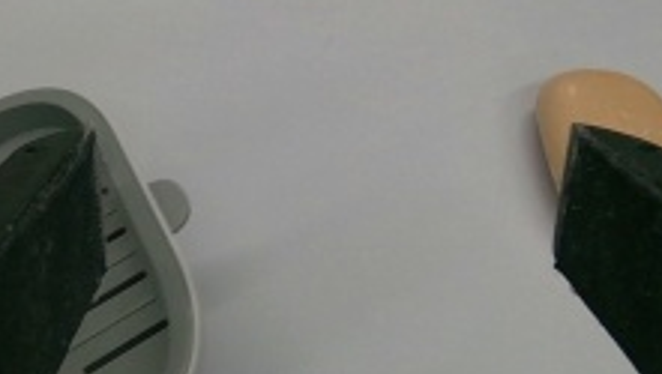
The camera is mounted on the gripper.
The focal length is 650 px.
range to the point at (609, 157):
91 millimeters.
camera-to-point at (390, 4) distance:
332 millimeters.
real distance the point at (459, 219) to the point at (390, 4):
130 millimeters.
the point at (552, 201) distance to camera:
268 millimeters.
which farther the point at (627, 181) vs the point at (328, 282):
The point at (328, 282).
